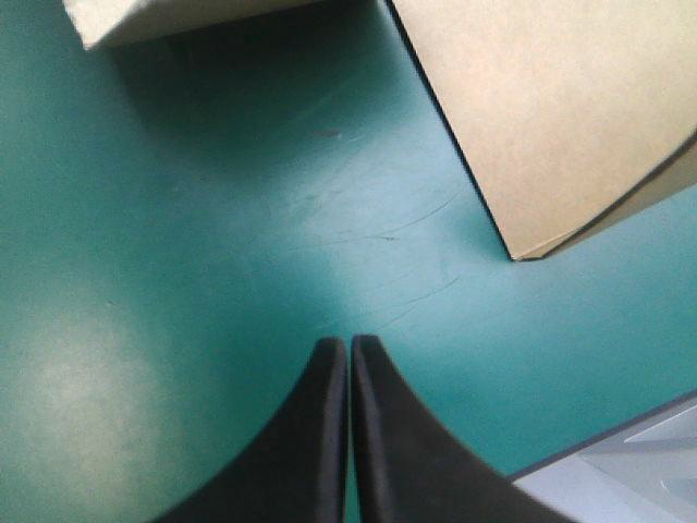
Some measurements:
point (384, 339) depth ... 18cm
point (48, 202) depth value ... 17cm
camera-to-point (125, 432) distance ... 17cm
